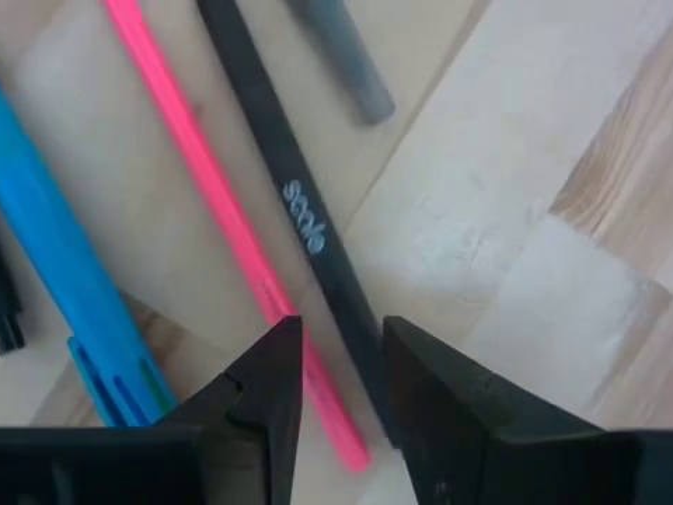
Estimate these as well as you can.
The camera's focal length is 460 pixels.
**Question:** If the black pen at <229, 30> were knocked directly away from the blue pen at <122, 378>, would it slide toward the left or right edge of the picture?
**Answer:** right

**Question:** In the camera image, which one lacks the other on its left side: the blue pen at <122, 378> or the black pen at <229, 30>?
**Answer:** the blue pen

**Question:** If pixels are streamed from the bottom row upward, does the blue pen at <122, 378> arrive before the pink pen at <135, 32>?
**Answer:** yes

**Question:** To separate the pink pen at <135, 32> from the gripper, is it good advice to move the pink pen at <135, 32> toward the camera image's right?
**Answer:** no

